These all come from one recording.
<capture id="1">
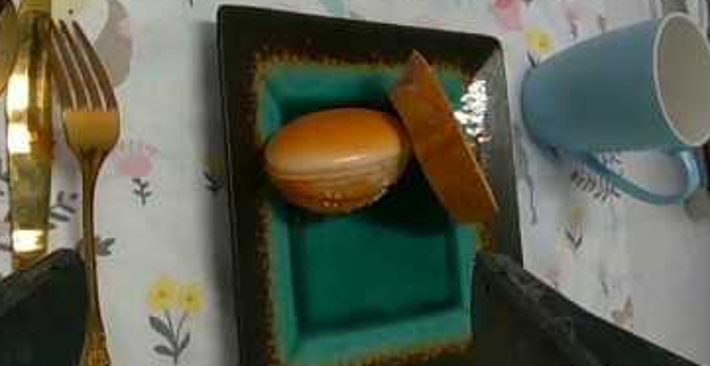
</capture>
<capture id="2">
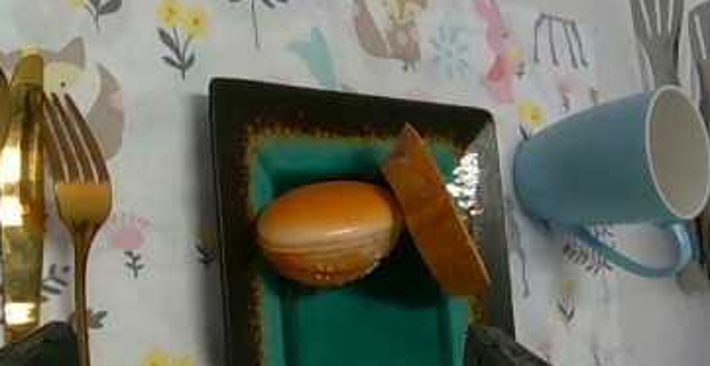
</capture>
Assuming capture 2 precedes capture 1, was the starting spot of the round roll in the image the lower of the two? Yes
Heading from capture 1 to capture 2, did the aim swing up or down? Up
